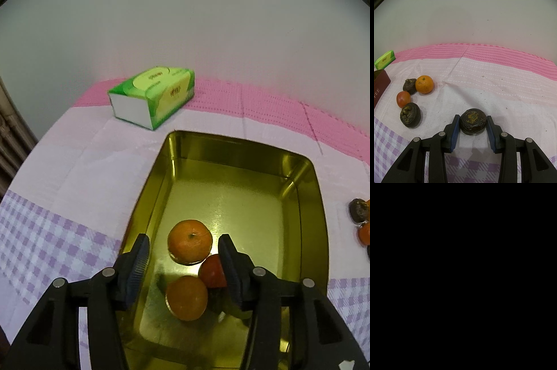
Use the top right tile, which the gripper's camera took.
how far away is the tablecloth at x=486, y=87 from the camera in this shot
A rough figure will do.
=> About 17 centimetres.
Checking: how far is pixel x=479, y=103 from my camera right now? A rough figure will do.
=> About 14 centimetres.
depth from camera for pixel x=499, y=85
A rough figure will do.
=> About 17 centimetres.
What's the distance to pixel x=511, y=112 from the camera position? A rough figure will do.
=> About 13 centimetres.
Compare pixel x=511, y=88 with pixel x=506, y=34: which one is closer to the camera?
=> Pixel x=511, y=88.
